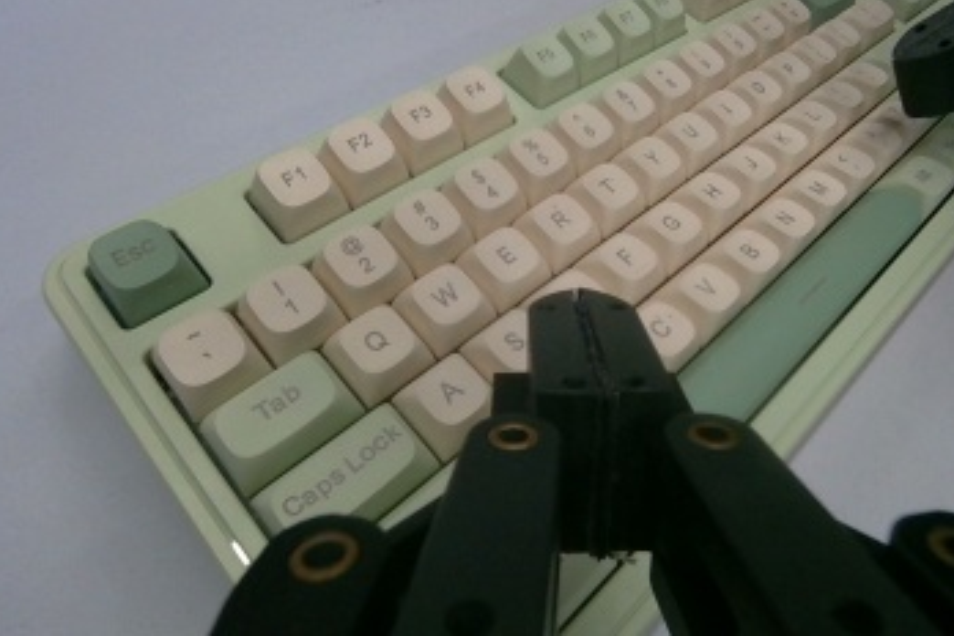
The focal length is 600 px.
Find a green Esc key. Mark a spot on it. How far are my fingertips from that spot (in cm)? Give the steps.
Where the fingertips would meet: at (563, 347), depth: about 11.4 cm
Green Esc key: at (143, 270), depth: about 12.4 cm
Ahead = object depth - fingertip depth = 12.4 - 11.4 = 1.0 cm
Right of the fingertips: about -8.7 cm
Down from the fingertips: about -1.5 cm
Straight-line distance = sqrt(ahead^2 + right^2 + down^2) = sqrt(1.0^2 + (-8.7)^2 + (-1.5)^2) = 8.9 cm
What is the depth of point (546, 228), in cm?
15.0
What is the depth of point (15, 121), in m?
0.194
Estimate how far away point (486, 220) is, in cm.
15.0
